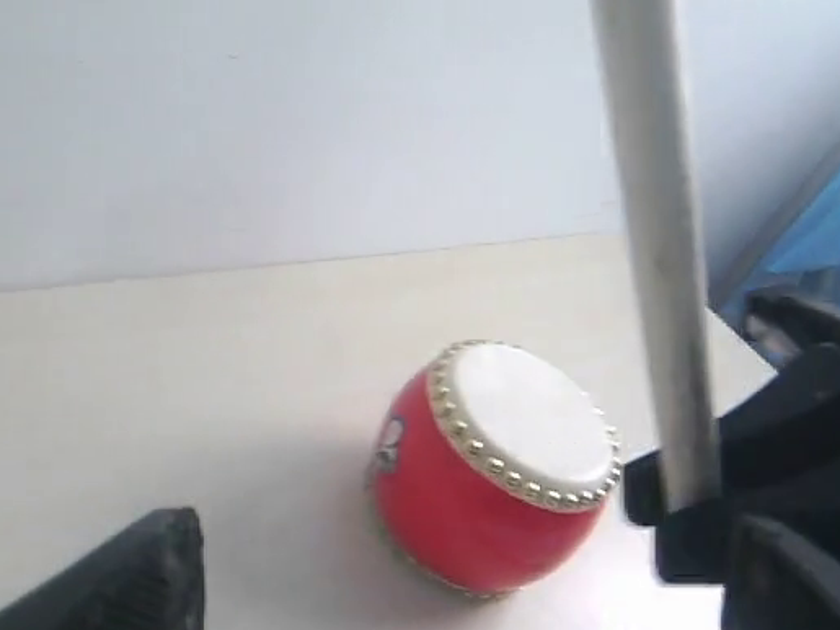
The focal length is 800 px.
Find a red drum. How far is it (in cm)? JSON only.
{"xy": [496, 469], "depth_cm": 40.8}
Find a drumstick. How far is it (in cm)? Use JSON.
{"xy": [638, 90], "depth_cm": 16.0}
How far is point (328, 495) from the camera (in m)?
0.476
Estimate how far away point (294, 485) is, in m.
0.469
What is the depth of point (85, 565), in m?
0.096
